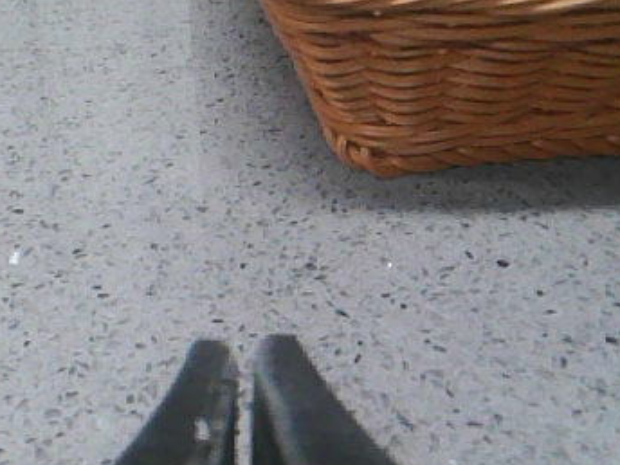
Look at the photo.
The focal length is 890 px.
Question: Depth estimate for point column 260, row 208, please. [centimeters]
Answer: 22.4 cm

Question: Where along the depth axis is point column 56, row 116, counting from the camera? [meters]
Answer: 0.254 m

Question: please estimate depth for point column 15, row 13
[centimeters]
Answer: 30.8 cm

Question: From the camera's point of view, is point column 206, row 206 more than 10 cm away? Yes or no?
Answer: Yes

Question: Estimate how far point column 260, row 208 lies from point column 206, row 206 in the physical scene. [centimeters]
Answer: 1.4 cm

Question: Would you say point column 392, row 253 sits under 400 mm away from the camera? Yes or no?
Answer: Yes

